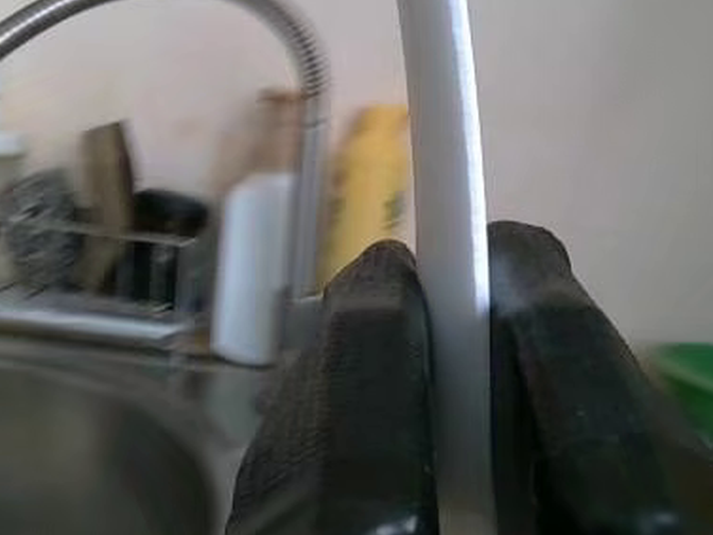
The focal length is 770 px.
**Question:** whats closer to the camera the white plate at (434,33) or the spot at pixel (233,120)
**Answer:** the white plate at (434,33)

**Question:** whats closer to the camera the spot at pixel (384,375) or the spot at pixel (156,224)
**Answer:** the spot at pixel (384,375)

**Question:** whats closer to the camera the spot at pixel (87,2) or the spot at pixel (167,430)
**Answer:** the spot at pixel (87,2)

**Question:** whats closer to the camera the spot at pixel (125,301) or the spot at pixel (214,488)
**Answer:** the spot at pixel (214,488)

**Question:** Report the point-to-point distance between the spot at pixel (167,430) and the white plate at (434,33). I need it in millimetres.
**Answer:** about 398 mm

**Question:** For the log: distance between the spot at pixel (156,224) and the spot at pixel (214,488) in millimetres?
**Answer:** about 209 mm

